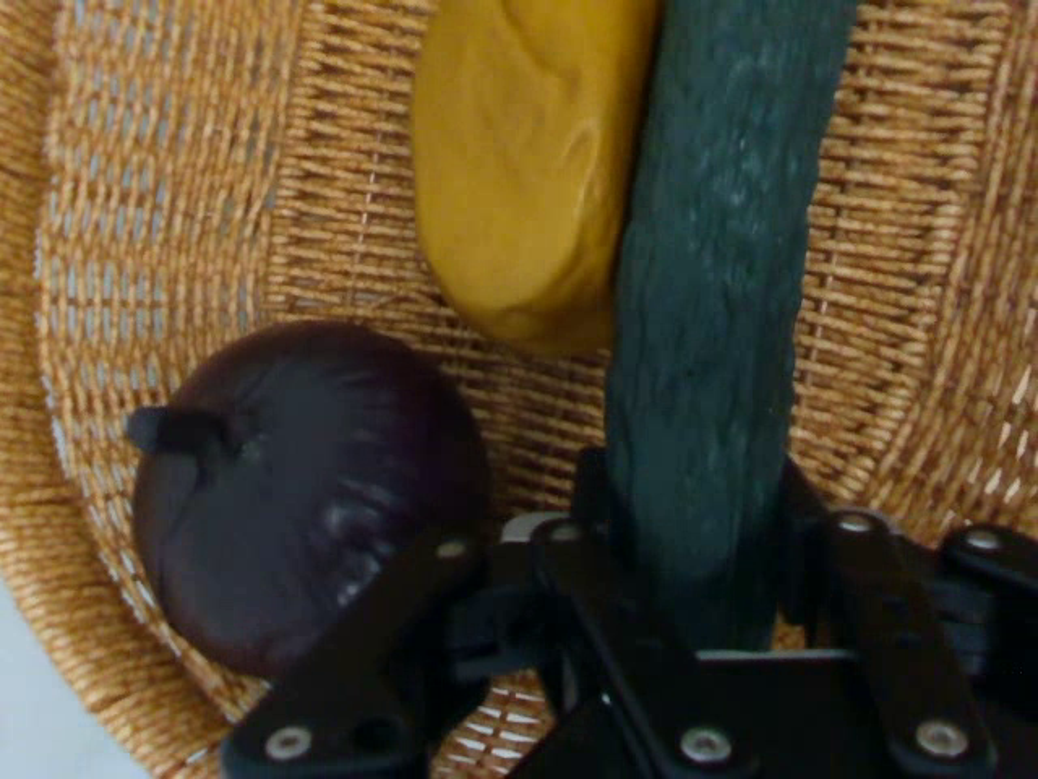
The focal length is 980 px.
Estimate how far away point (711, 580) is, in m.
0.16
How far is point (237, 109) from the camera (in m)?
0.26
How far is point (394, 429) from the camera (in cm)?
20.6
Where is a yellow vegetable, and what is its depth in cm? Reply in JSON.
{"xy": [521, 161], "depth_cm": 19.9}
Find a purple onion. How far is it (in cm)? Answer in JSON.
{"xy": [300, 487], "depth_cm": 19.9}
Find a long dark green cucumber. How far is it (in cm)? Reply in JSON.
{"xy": [714, 275], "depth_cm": 15.6}
